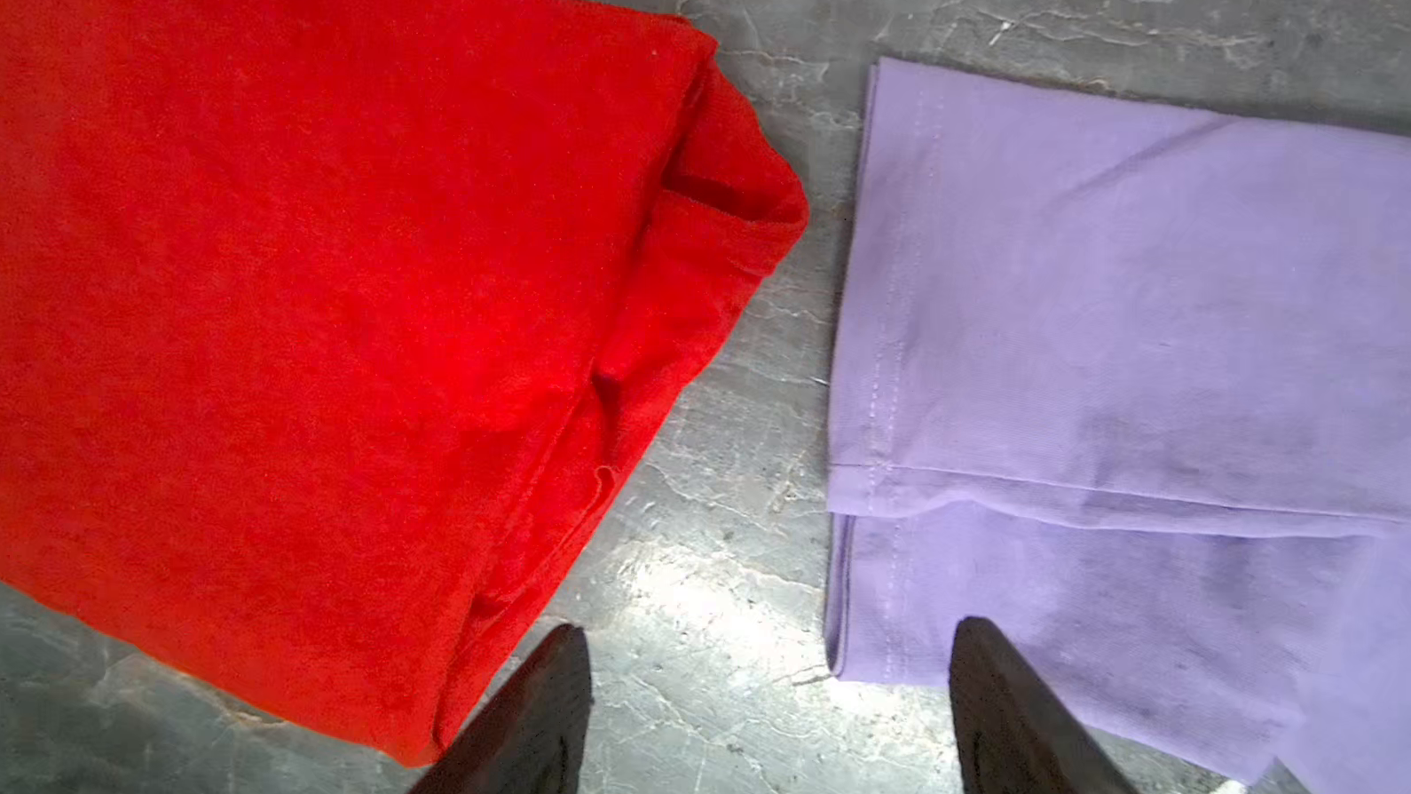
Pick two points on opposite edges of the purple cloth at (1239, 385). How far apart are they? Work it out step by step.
True size ≈ 20.0 cm
Edges: (1183, 755), (1279, 123)
Apparent size = √((1279 − 1183)² + (755 − 123)²) = 639 px
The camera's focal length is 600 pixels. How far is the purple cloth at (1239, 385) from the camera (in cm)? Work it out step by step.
Depth = focal length × true size ÷ apparent size = 600 × 20.0 ÷ 639 = 18.8 cm
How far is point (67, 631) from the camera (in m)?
0.187
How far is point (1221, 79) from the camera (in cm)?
19.4
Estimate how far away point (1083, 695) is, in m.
0.199
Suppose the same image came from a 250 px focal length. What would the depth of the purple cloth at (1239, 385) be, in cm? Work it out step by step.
Depth = focal length × true size ÷ apparent size = 250 × 20.0 ÷ 639 = 7.8 cm
